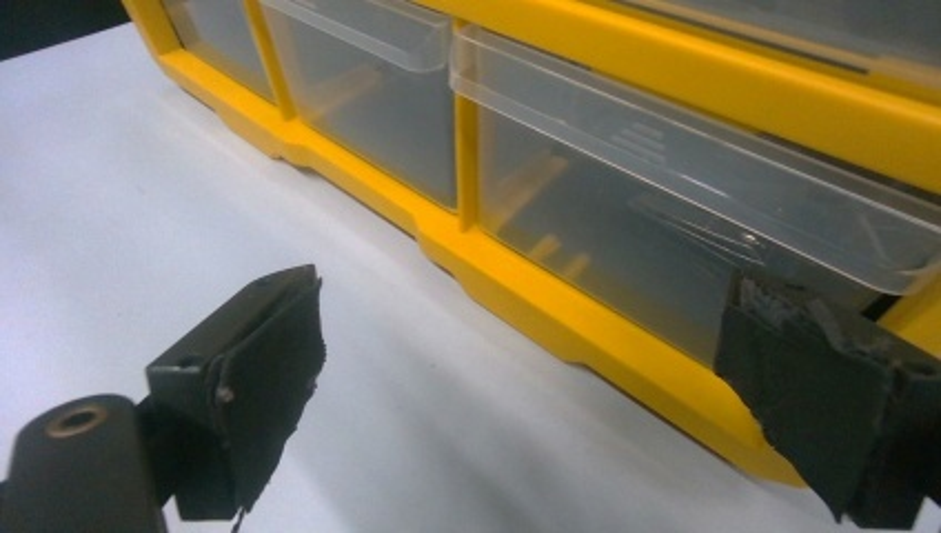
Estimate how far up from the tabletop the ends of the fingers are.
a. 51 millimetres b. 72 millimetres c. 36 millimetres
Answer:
b
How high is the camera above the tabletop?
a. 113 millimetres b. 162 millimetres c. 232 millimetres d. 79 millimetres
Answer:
b
